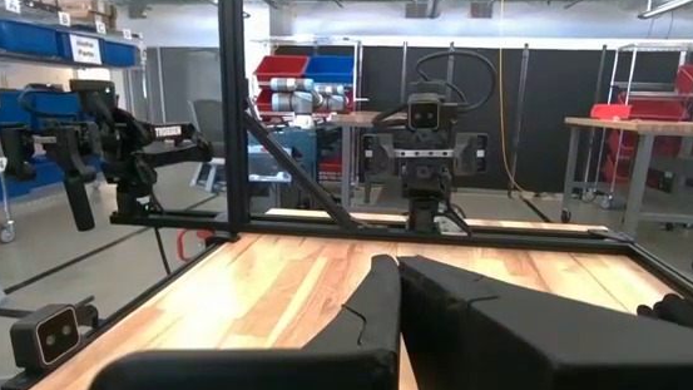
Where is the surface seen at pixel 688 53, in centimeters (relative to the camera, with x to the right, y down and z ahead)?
(307.4, -127.2, 352.9)

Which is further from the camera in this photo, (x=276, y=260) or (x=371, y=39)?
(x=371, y=39)

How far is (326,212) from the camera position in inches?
33.66

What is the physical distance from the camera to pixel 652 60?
11.623 feet

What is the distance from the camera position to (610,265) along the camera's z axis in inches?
25.74

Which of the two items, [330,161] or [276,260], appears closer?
[276,260]

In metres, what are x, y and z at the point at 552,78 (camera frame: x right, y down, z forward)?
(1.880, -1.065, 3.649)

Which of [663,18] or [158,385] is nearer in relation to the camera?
[158,385]

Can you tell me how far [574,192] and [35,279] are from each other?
3985 millimetres

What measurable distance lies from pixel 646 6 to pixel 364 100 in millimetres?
3107

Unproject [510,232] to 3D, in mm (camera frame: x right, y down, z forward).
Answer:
(319, 73, 778)

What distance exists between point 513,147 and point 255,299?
3743 mm

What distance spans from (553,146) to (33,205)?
466.7 cm

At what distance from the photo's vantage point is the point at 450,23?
433.9 cm

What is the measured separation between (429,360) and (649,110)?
416.4cm

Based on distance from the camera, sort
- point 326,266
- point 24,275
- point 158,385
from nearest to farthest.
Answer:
1. point 158,385
2. point 326,266
3. point 24,275

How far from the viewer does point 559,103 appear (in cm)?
365.3

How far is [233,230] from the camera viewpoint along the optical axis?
2.574 feet

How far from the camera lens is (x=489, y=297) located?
0.213 ft

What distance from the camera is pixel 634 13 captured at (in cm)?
407.8

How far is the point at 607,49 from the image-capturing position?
353.4cm

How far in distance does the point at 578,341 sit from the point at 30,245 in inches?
135.18

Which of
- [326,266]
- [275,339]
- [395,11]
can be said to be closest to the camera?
[275,339]
